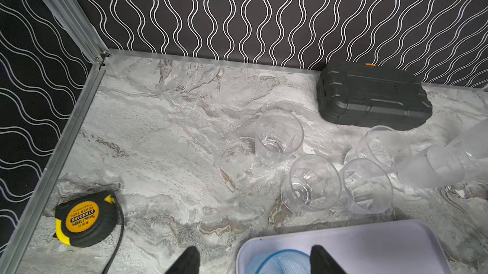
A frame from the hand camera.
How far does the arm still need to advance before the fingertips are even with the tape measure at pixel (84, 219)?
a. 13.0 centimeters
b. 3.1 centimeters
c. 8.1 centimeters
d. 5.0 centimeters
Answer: a. 13.0 centimeters
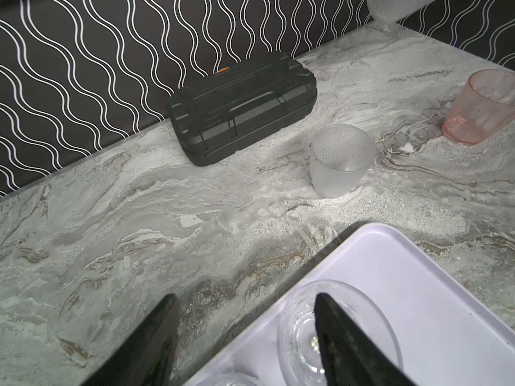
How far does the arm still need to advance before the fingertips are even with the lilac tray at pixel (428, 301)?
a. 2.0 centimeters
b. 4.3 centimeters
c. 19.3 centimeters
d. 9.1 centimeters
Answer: d. 9.1 centimeters
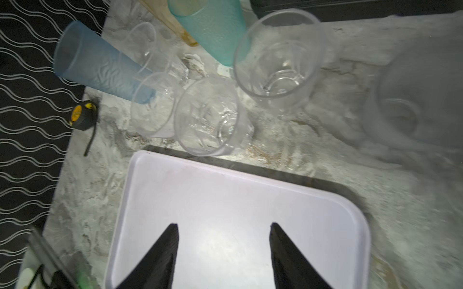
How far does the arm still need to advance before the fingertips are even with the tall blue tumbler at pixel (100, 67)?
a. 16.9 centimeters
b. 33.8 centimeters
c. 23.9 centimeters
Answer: c. 23.9 centimeters
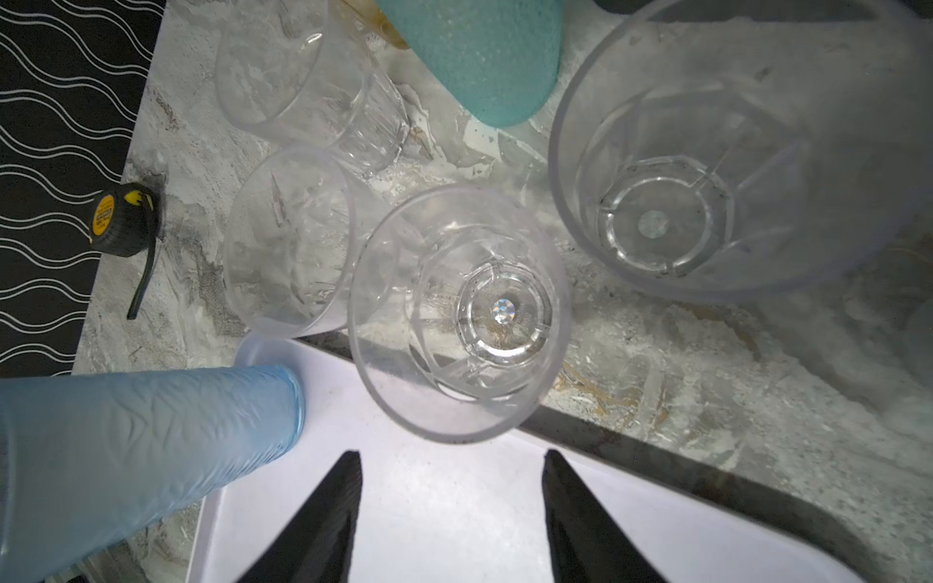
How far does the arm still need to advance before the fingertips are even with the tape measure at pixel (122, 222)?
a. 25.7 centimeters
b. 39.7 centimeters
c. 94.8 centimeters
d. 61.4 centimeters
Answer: a. 25.7 centimeters
